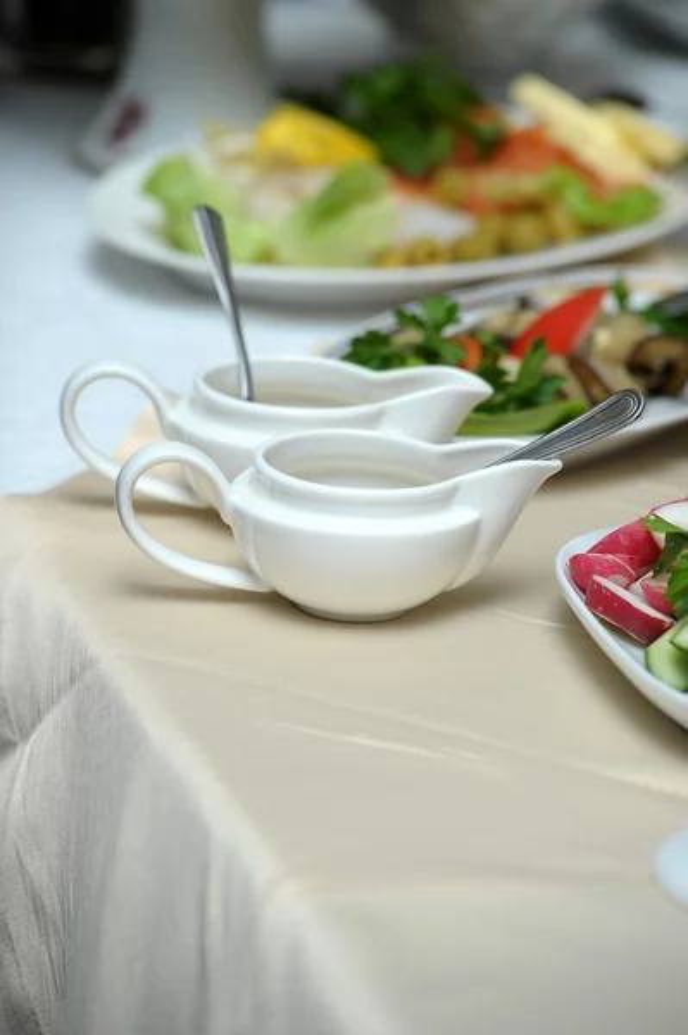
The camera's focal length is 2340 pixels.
the tomato slice at (562, 323) distance to camera: 108 cm
closest between the metal spoon at (223, 285) and the white gravy boat at (350, 516): the white gravy boat
